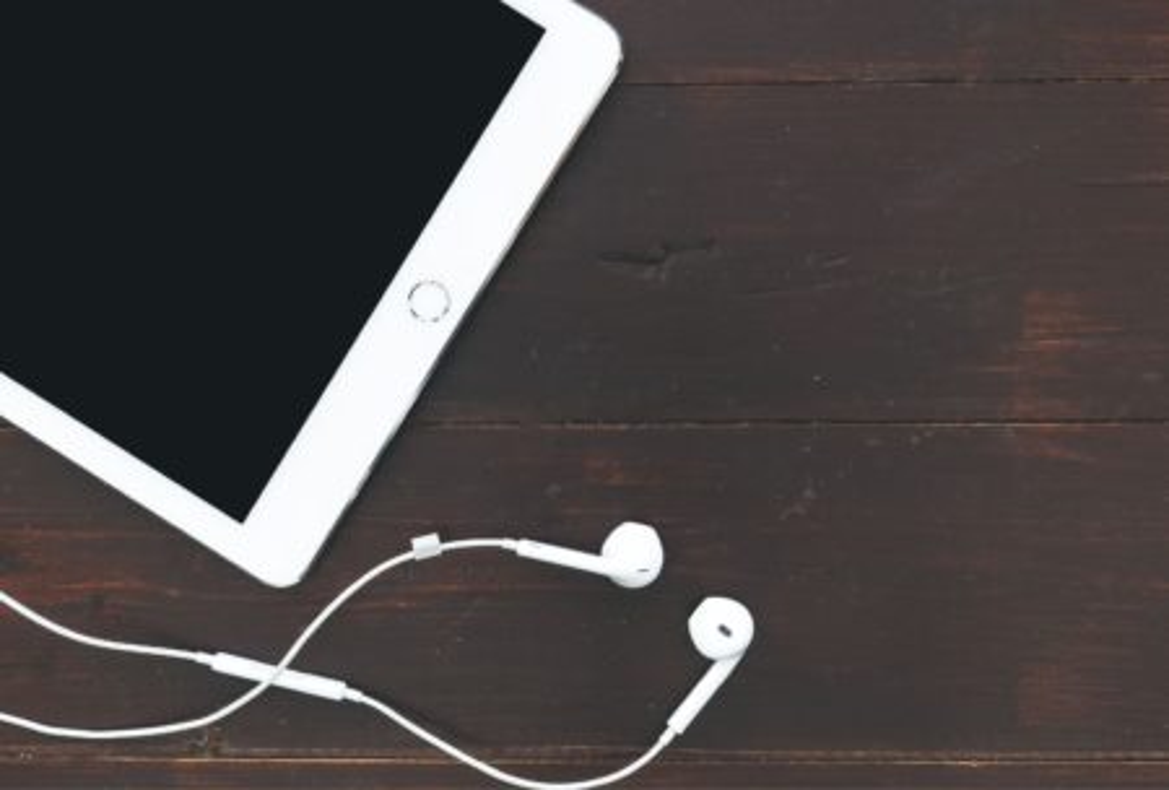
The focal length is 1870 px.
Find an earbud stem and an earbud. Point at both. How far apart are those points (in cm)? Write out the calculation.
Earbud stem: pixel (565, 557), depth ≈ 48.4 cm
Earbud: pixel (614, 557), depth ≈ 49.2 cm
Gap across the image ≈ 1.3 cm
Depth gap = 49.2 - 48.4 = 0.8 cm
Straight-line distance = √(gap across the image² + depth gap²) = √(1.3² + 0.8²) = 1.5 cm
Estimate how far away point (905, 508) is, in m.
0.502
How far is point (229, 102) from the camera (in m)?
0.467
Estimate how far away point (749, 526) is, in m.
0.504
